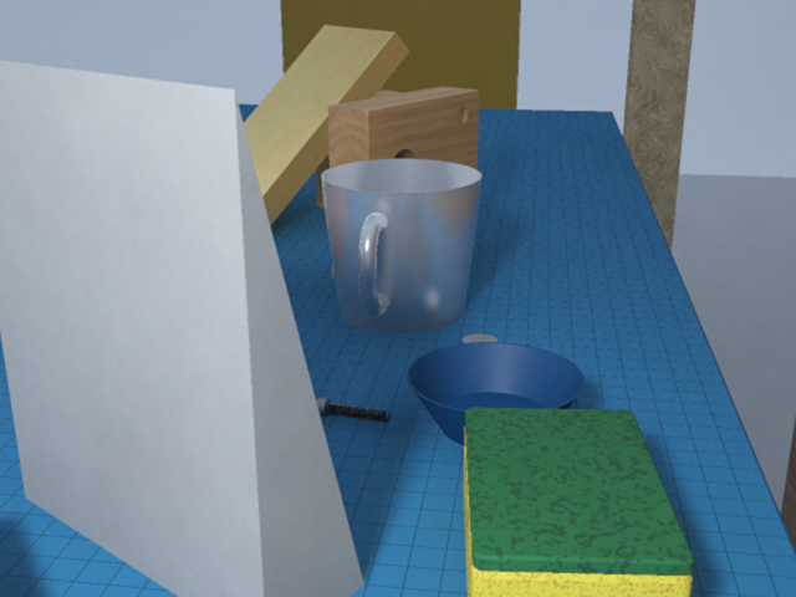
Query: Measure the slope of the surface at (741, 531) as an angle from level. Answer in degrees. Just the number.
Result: 0
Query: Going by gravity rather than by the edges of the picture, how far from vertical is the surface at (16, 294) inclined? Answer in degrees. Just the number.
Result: 0
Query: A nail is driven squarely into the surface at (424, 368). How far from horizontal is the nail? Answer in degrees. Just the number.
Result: 32
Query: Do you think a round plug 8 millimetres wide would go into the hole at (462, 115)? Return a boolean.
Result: true
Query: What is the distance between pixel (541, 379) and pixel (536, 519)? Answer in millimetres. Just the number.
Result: 168
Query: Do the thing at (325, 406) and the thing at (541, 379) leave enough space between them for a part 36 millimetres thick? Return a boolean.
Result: false
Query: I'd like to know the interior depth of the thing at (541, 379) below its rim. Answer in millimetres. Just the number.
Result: 21
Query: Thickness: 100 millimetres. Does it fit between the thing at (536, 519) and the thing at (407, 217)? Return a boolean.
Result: true
